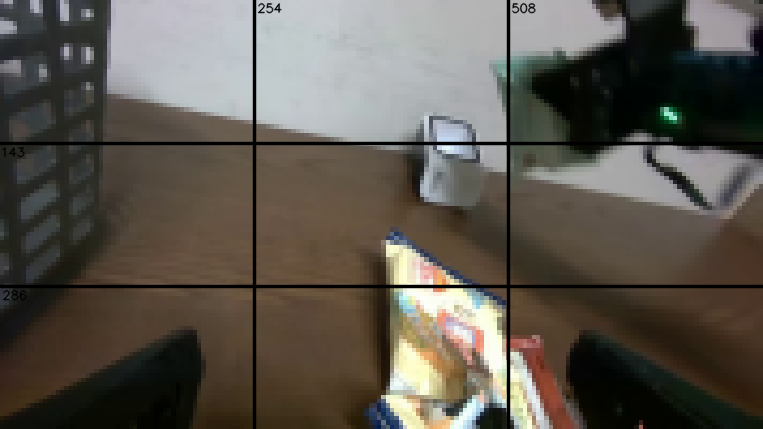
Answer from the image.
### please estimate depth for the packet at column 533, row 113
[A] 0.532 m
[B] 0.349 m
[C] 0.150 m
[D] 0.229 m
[B]

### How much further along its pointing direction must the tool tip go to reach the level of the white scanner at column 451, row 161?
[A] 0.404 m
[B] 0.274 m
[A]

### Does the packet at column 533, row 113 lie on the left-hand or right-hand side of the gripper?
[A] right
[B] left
[A]

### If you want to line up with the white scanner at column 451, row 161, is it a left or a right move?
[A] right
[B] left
[A]

